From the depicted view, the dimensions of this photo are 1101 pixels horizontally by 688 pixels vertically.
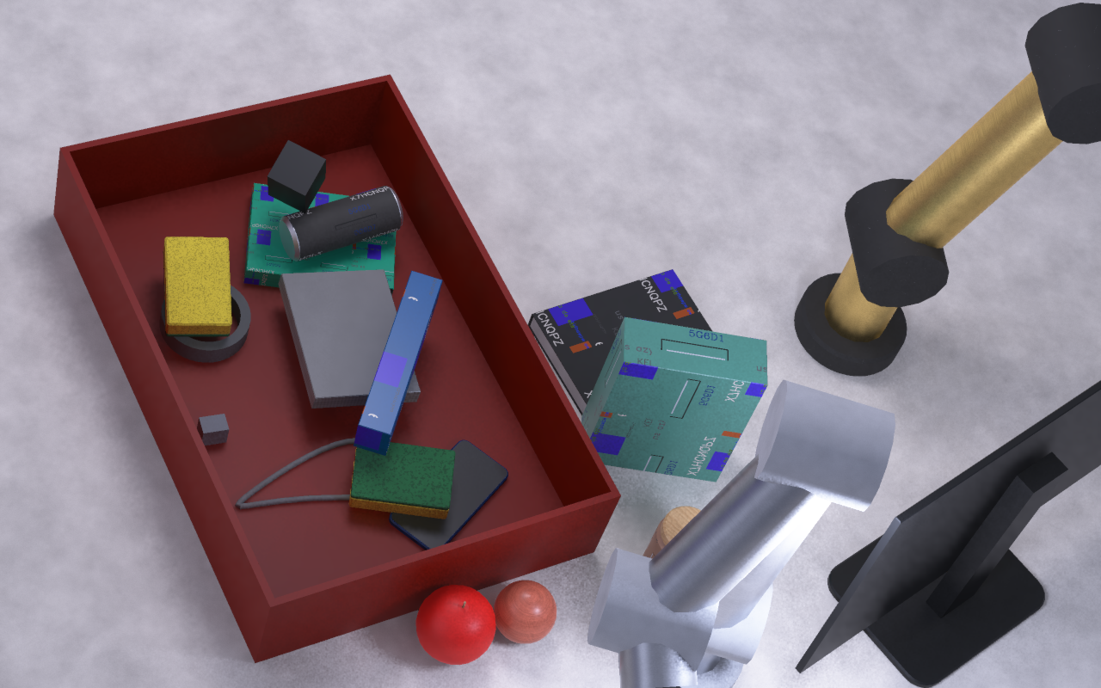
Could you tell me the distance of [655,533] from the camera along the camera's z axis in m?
2.58

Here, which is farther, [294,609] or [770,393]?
[770,393]

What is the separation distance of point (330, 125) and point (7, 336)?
0.46 m

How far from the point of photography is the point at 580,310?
2.78m

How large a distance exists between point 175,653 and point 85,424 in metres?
0.29

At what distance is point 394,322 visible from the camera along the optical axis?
2.62 metres

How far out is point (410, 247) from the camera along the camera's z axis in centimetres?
280.4

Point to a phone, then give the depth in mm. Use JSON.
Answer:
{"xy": [464, 498], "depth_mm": 2614}

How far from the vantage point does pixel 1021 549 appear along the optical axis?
2.76m

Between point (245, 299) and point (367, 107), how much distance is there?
0.957 feet

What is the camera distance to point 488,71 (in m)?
2.99

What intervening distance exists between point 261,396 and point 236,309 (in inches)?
4.37

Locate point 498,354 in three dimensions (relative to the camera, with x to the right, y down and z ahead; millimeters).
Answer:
(-58, 12, 2700)

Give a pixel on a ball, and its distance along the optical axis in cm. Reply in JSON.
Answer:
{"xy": [525, 611], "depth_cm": 249.1}

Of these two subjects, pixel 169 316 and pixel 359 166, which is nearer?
pixel 169 316

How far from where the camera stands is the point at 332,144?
2.84 m

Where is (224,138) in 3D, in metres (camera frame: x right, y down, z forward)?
(-0.371, -0.233, 2.734)

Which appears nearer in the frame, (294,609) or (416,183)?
(294,609)

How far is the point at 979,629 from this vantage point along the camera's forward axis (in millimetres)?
2669
